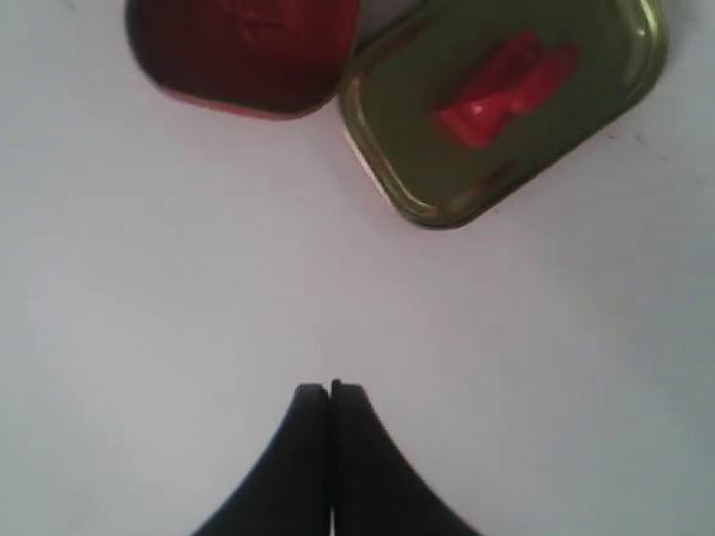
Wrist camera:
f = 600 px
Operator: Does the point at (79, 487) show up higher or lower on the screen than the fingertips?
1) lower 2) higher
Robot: 1
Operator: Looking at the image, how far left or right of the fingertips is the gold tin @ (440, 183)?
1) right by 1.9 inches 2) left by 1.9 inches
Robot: 1
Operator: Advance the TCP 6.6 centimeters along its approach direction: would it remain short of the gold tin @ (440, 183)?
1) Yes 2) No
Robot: 1
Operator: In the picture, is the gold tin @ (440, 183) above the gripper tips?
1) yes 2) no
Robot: 1
